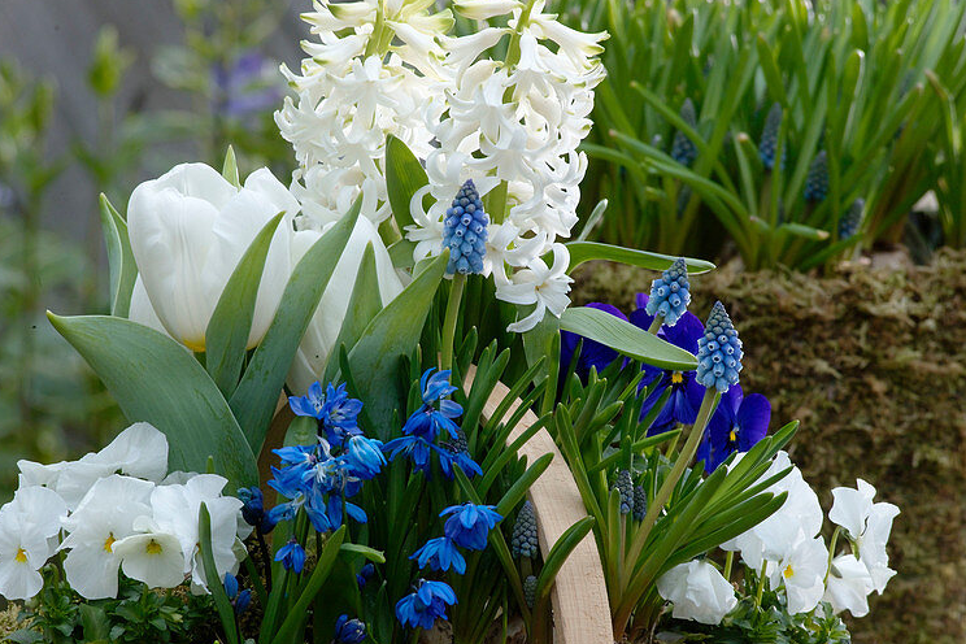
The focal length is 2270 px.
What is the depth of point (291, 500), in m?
0.847
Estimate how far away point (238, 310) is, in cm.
88.0
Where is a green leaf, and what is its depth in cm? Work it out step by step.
Position in the image: (290, 327)
Edges: (242, 427), (359, 199)
Span in the image = √((359 - 242)² + (427 - 199)²) = 256 px
Physical span ≈ 10.0 cm
Distance from the camera = focal length × physical span / span in the image = 2270 × 10.0 / 256 = 88.7 cm
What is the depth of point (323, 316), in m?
0.900
